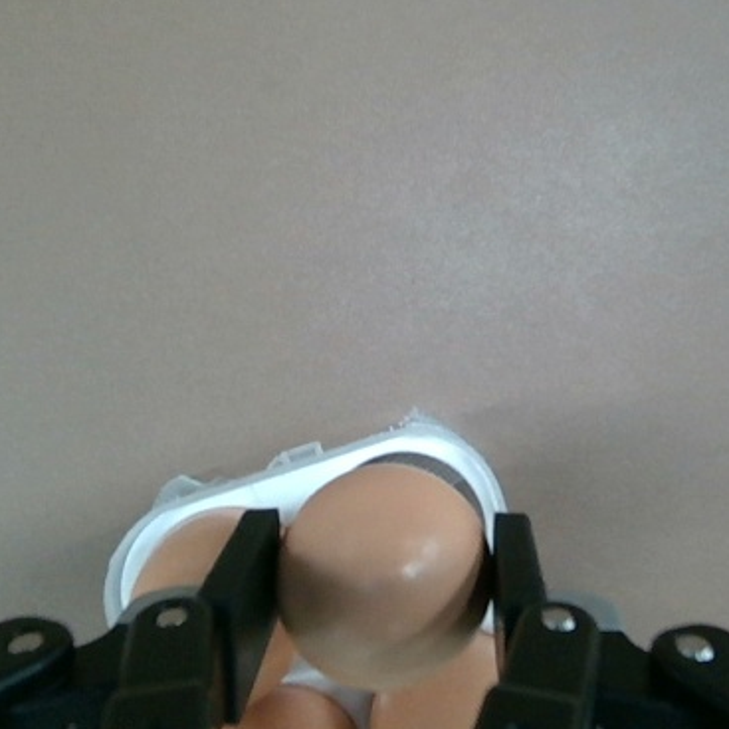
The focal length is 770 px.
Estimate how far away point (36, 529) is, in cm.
22.6
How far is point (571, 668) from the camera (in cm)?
10.5
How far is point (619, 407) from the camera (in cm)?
23.2
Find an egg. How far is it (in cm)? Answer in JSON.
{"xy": [381, 561], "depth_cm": 13.4}
